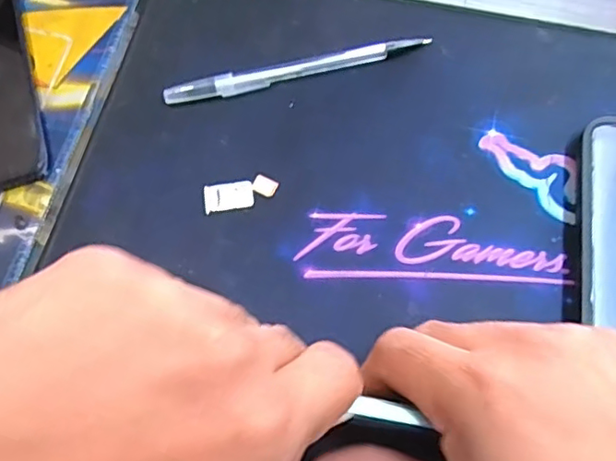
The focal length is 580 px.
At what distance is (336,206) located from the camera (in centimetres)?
30.9

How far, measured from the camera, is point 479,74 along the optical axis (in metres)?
0.33

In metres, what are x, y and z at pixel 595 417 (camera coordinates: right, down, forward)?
(0.085, 0.055, 0.171)

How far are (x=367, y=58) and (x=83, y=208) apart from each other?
0.18 metres

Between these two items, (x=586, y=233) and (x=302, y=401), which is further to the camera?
(x=586, y=233)

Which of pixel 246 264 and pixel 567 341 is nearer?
pixel 567 341

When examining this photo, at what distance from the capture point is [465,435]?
17.7cm

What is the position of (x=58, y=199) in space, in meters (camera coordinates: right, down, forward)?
(-0.135, -0.017, 0.314)

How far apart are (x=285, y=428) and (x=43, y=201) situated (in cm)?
23.7

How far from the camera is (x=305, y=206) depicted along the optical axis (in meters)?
0.31

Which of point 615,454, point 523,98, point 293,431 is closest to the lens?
point 293,431

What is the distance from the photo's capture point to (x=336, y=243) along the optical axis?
302 mm

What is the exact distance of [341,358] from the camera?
0.17 metres

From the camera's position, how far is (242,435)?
0.12 metres

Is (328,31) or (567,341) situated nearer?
(567,341)

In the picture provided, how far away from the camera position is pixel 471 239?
0.30 m

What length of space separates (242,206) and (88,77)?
124 mm

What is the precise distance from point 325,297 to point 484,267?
8.2 cm

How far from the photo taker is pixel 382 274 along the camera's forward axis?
29.6cm

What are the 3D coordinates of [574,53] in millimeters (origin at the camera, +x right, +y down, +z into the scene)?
(152, -101, 330)

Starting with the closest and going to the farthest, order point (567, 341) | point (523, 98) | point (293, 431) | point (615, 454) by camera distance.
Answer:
1. point (293, 431)
2. point (615, 454)
3. point (567, 341)
4. point (523, 98)

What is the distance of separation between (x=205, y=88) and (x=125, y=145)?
0.06m

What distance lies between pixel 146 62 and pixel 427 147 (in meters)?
0.17
